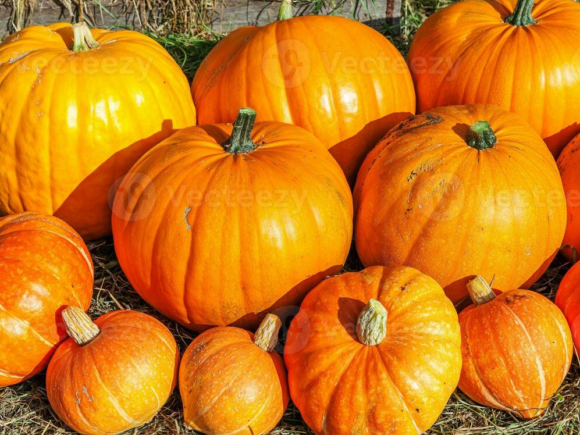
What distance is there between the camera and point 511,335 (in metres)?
2.93

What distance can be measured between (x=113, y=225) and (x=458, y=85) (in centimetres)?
192

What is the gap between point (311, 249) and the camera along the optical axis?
10.6 ft

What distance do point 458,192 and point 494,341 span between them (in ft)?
2.12

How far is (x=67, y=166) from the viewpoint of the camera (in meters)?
3.59

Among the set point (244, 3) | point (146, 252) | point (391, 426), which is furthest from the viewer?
point (244, 3)

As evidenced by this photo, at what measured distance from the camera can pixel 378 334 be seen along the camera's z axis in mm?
2777

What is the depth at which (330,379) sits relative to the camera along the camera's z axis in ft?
9.21

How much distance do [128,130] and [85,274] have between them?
73cm

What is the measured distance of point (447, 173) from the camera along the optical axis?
3.18m

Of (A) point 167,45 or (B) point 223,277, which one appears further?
(A) point 167,45

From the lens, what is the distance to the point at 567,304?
3.26 meters

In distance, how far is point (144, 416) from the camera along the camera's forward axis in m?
3.01

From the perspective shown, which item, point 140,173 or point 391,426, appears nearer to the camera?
point 391,426

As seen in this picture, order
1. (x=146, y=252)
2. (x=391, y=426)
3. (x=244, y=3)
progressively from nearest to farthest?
1. (x=391, y=426)
2. (x=146, y=252)
3. (x=244, y=3)

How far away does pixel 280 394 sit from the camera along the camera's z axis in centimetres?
298

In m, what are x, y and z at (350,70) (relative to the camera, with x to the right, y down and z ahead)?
(0.31, -0.75, 3.73)

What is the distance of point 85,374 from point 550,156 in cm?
226

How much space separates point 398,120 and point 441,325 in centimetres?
138

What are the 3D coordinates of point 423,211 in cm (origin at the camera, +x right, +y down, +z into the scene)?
(58, -2, 321)

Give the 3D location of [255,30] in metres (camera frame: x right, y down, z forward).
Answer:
(-0.18, -0.99, 3.95)

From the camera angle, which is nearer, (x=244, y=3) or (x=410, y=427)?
(x=410, y=427)

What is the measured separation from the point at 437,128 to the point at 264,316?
117cm
